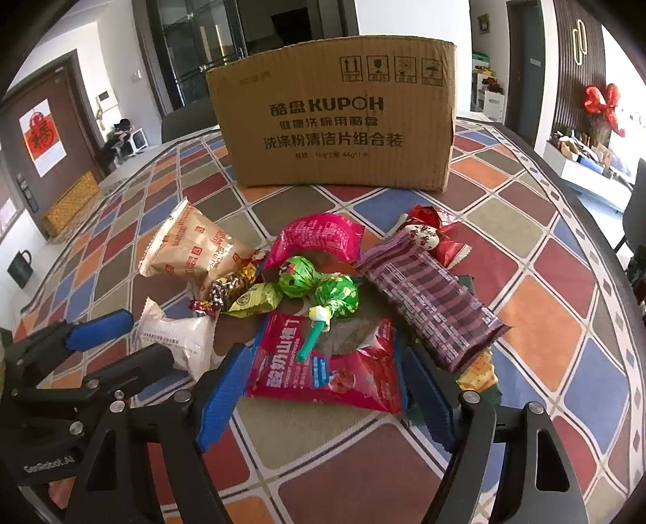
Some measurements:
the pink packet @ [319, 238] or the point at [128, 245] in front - The pink packet @ [319, 238].
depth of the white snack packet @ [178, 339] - 123 mm.
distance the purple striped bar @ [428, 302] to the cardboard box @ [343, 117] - 166 mm.
